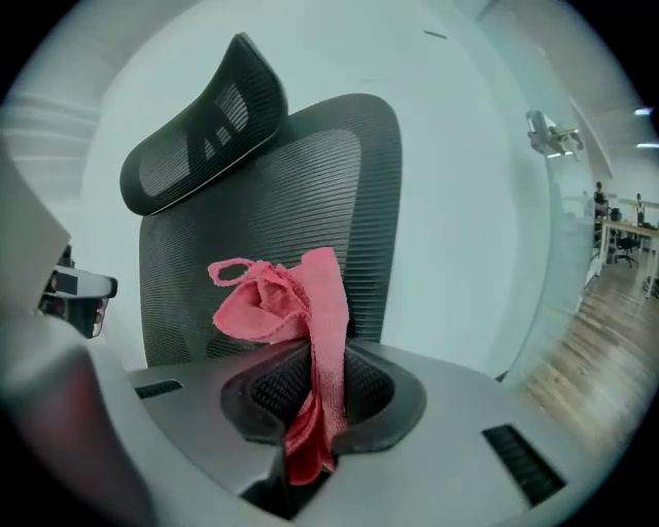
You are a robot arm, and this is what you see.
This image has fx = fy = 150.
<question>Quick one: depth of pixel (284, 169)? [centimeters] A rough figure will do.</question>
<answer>14 centimeters</answer>
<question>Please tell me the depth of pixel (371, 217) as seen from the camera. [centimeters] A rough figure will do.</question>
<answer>12 centimeters</answer>
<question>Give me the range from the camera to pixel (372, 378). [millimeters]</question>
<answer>65 millimeters</answer>
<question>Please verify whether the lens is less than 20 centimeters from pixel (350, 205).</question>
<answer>yes</answer>
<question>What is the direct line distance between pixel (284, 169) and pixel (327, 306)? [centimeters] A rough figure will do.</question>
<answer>14 centimeters</answer>
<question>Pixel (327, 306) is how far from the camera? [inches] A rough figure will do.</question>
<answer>4 inches</answer>
